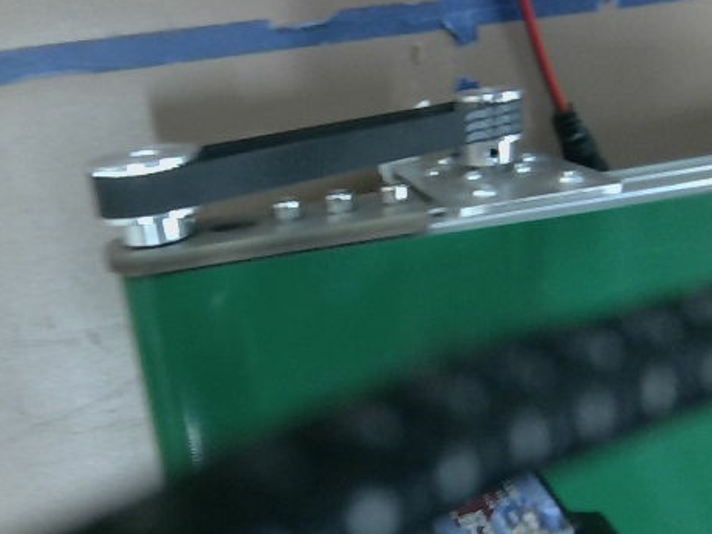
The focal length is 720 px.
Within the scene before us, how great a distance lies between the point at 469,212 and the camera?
0.189 m

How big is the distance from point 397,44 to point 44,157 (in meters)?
0.120

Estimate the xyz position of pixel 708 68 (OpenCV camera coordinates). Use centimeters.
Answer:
(12.6, -7.1, 26.5)

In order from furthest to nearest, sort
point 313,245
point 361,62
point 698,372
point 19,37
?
point 361,62
point 19,37
point 313,245
point 698,372

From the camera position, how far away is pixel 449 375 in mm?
107

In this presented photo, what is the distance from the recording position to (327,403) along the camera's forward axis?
0.638 ft

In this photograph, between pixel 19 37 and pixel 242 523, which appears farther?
pixel 19 37

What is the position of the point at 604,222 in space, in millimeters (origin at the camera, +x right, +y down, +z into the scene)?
(66, -12, 195)

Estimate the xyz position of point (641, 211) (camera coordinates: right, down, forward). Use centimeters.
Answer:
(7.6, -1.5, 19.6)

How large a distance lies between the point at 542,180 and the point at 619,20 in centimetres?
8.5

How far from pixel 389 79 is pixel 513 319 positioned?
9.4cm

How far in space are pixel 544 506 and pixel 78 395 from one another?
178 millimetres

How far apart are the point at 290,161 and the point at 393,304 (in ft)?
0.150

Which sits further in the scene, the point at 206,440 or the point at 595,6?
the point at 595,6

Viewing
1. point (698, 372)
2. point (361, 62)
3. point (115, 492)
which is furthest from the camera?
point (115, 492)

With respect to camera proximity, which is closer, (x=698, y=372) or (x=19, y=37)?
(x=698, y=372)

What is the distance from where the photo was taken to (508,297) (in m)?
0.196

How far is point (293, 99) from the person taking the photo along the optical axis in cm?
23.7

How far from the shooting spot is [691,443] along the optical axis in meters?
0.222

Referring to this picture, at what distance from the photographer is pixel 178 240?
176 mm

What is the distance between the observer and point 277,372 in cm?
18.8

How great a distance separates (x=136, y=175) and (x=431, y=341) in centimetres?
8.7

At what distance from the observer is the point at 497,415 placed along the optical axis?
0.324 feet
